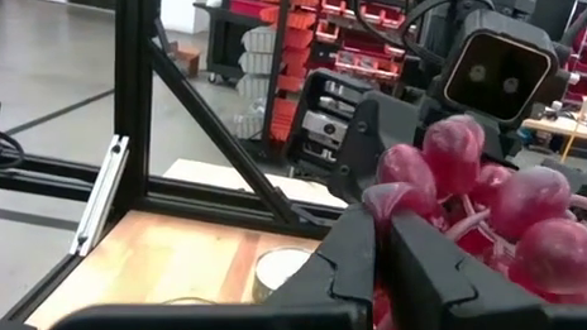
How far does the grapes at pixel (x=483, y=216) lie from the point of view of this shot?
roughly 12.6 cm

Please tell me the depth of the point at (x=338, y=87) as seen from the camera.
roughly 21.6 cm

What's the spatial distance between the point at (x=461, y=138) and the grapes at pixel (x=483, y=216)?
roughly 2.6 cm

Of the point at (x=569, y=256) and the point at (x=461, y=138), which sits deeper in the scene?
the point at (x=461, y=138)

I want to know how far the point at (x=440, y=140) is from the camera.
roughly 12.6 cm

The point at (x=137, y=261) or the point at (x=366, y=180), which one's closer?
the point at (x=366, y=180)

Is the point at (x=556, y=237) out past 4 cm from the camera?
yes

